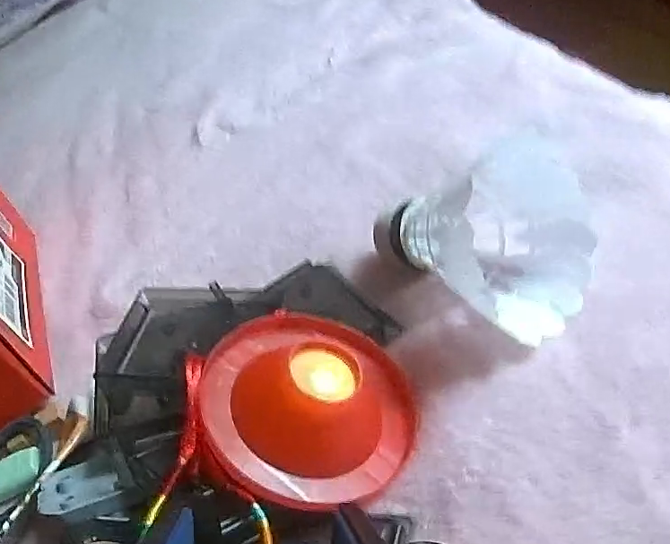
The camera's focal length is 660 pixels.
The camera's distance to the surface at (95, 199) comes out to 47 centimeters.
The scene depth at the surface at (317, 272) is 28 centimeters.
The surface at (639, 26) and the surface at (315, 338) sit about 130 centimeters from each other.
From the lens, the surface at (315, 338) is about 22 centimeters away.
